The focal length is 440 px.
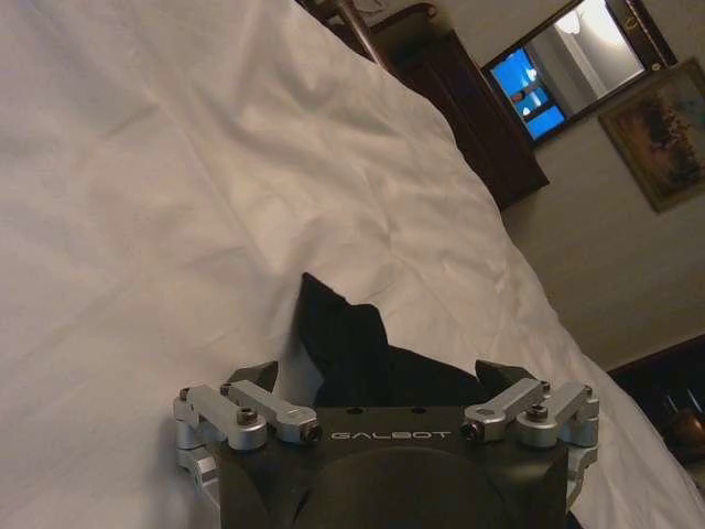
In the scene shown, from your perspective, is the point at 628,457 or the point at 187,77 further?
the point at 628,457

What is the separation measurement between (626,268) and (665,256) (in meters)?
0.259

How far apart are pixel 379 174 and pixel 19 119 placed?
15.04 inches

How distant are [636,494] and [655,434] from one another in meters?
0.552

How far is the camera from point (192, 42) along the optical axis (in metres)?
0.251

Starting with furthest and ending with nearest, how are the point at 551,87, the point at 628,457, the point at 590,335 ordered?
the point at 590,335 > the point at 551,87 > the point at 628,457

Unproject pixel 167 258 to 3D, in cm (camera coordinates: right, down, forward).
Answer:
(-7.6, -0.5, 17.6)

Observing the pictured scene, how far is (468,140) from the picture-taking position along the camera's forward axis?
9.275 ft

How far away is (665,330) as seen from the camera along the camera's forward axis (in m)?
3.191

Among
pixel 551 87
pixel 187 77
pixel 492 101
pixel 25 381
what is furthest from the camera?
pixel 551 87

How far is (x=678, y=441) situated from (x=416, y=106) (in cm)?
216.9

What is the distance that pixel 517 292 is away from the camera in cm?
89.3

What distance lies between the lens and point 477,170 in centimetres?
285.5

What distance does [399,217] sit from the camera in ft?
1.582

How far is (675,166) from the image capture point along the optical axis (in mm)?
2923

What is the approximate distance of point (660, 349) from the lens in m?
3.248

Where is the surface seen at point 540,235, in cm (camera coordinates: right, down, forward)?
(141.1, -26.7, 329.6)

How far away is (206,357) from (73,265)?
0.057 meters

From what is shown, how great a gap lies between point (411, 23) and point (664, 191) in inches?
81.27

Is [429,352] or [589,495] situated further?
[589,495]

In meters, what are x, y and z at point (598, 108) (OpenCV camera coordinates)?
(1.680, -1.115, 2.970)

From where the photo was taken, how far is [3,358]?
0.115 m

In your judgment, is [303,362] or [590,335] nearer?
[303,362]
